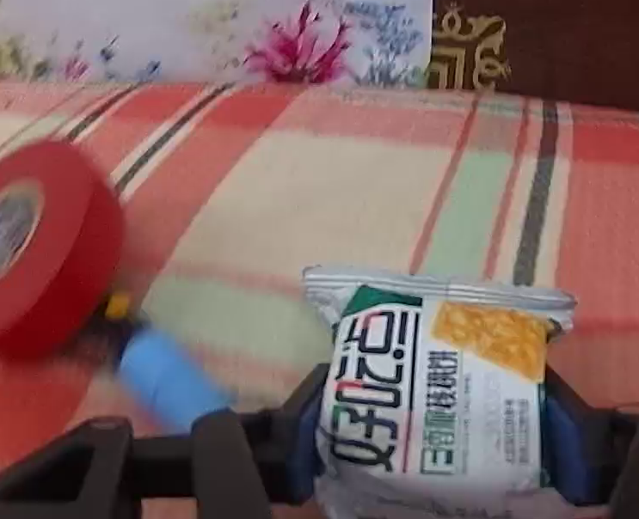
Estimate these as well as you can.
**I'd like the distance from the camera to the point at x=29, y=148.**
7.5in.

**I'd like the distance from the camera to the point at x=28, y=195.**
7.0in.

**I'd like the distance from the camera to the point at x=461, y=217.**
8.0in.

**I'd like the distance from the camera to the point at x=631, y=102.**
10.2in.

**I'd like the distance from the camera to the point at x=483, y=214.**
8.0in.

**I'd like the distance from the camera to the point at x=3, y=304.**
6.3in.

